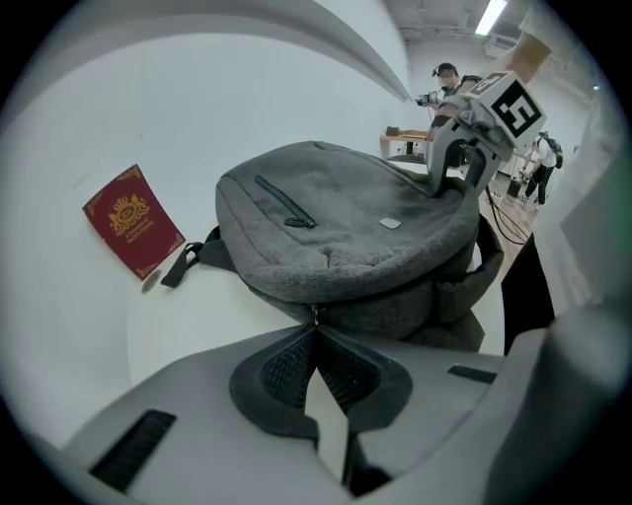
does the spot at pixel (235, 305) sit closer to the lens than the spot at pixel (211, 212) does
Answer:
Yes.
In three-dimensional space, how far apart are the spot at pixel (235, 305) and the spot at pixel (394, 137)? Roughly is fine. Write numbers in words.
Answer:
One hundred ninety-eight centimetres.
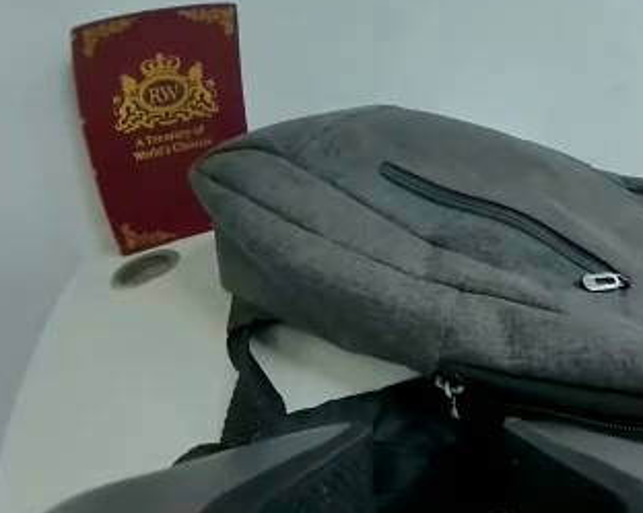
does the backpack @ (503, 281) sit closer to the lens than the spot at pixel (291, 398) does
Answer:
Yes.
In three-dimensional space, how far apart are the spot at pixel (468, 340) and the backpack @ (503, 281)? Roughly is fine. Write numbers in words.
Answer:
Four centimetres.
